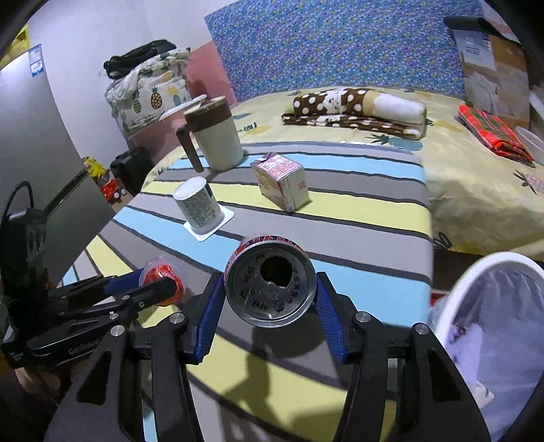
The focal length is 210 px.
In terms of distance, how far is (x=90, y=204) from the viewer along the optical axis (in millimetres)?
667

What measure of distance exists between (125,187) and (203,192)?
45.91 inches

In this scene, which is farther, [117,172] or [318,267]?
[117,172]

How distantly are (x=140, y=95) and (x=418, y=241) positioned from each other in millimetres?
1291

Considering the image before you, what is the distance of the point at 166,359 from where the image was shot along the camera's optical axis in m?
0.054

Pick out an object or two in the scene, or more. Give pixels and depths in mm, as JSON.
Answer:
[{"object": "red milk can", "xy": [269, 284], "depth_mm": 121}]

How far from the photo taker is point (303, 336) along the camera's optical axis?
146mm

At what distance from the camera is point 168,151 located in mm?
1111

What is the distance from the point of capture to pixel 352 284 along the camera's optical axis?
16.5cm

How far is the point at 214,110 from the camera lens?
12.48 inches

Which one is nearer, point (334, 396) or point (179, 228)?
point (334, 396)

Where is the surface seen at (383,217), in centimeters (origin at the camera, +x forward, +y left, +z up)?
(20.6, -12.9, 1.0)

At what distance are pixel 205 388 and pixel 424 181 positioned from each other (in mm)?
351

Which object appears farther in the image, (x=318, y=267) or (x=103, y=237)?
(x=103, y=237)

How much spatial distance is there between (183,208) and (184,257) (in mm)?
61

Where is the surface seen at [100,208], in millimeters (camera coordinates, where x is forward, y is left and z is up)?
(715, 729, 77)

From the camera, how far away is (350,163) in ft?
0.982

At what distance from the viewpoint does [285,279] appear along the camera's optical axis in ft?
0.396
